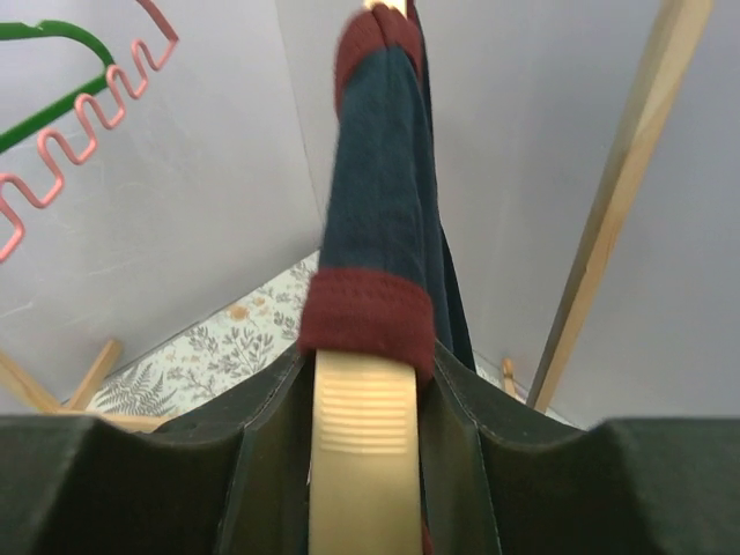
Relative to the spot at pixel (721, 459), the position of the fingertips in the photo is higher.
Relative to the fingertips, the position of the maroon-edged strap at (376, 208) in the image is higher.
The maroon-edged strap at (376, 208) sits 6 centimetres from the gripper's fingertips.
